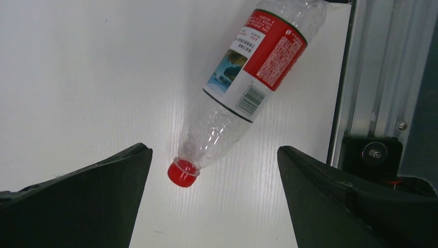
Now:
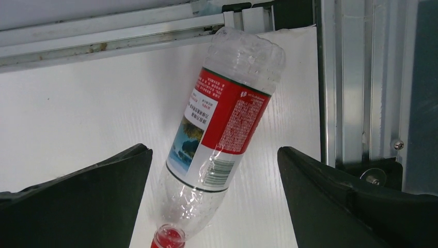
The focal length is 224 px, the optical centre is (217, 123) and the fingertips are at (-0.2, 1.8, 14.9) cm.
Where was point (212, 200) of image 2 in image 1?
[238, 127]
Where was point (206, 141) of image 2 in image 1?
[248, 67]
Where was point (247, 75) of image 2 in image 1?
[294, 17]
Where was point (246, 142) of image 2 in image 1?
[279, 80]
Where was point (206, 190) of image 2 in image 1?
[237, 114]
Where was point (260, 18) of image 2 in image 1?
out of view
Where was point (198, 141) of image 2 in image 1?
[241, 67]
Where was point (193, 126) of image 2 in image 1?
[238, 54]
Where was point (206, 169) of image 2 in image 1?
[242, 93]
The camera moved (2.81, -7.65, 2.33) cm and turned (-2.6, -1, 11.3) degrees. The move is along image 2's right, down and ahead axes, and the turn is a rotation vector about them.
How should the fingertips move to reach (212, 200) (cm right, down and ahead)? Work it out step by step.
In image 1: (238, 127)
Lens distortion: small
With the camera's turn undone = (238, 127) rotated by (2.6, 1, -11.3) degrees = (241, 112)
Parallax in y = 112 − 200 = -88 px
Pixels from centre = 112 − 123 = -11 px
Depth = (focal length × move down − pixels from centre × move ahead) ÷ parallax = (224 × (-7.65) − (-11) × 2.33) ÷ (-88) = (-1713.6 − (-25.63)) ÷ (-88) = -1687.97 ÷ (-88) = 19.2 cm
Right of the camera = (x − centre x) × depth ÷ focal length = (212 − 217) × 19.2 ÷ 224 = -0.4 cm
Down from the camera = (y − centre y) × depth ÷ focal length = (200 − 123) × 19.2 ÷ 224 = 6.6 cm
From the fingertips = (right, down, depth) − fingertips = (-0.4, 6.6, 19.2) − (-0.2, 1.8, 14.9) = (-0.2, 4.8, 4.3) cm
Between the fingers? no
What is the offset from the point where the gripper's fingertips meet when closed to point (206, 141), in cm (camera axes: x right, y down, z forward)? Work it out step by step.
In image 1: (248, 67)
Lens distortion: small
With the camera's turn undone = (248, 67) rotated by (2.6, 1, -11.3) degrees = (240, 51)
Parallax in y = 51 − 141 = -90 px
Pixels from centre = 51 − 123 = -72 px
Depth = (focal length × move down − pixels from centre × move ahead) ÷ parallax = (224 × (-7.65) − (-72) × 2.33) ÷ (-90) = (-1713.6 − (-167.76)) ÷ (-90) = -1545.84 ÷ (-90) = 17.2 cm
Right of the camera = (x − centre x) × depth ÷ focal length = (206 − 217) × 17.2 ÷ 224 = -0.8 cm
Down from the camera = (y − centre y) × depth ÷ focal length = (141 − 123) × 17.2 ÷ 224 = 1.4 cm
From the fingertips = (right, down, depth) − fingertips = (-0.8, 1.4, 17.2) − (-0.2, 1.8, 14.9) = (-0.6, -0.4, 2.3) cm
Between the fingers? no
